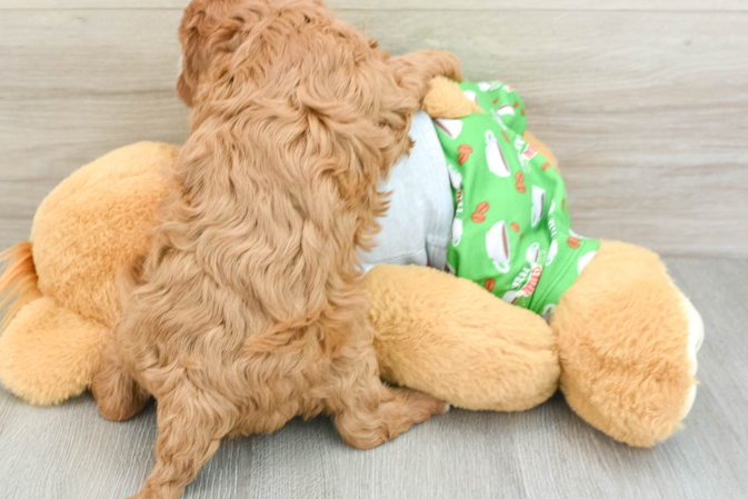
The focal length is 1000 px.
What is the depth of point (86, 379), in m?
0.682
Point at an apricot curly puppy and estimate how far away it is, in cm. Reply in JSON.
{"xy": [267, 237], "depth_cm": 57.8}
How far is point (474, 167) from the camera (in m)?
0.658
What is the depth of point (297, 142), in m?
0.581
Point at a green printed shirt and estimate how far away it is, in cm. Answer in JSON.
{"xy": [508, 205], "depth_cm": 65.8}
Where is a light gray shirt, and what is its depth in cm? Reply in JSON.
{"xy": [416, 205], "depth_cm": 65.8}
